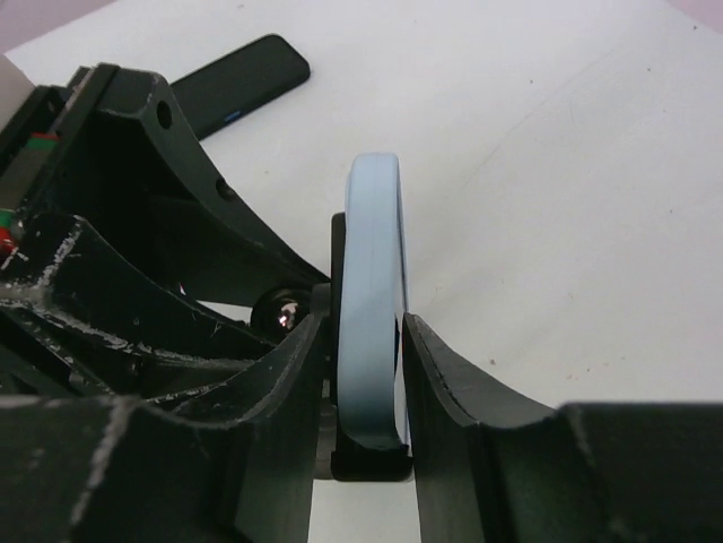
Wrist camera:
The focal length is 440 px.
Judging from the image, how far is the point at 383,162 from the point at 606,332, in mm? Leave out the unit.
287
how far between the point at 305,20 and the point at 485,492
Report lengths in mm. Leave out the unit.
554
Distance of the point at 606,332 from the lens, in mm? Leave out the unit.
341
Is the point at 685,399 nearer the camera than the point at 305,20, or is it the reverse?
point at 685,399
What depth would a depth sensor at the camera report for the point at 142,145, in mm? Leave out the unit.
113
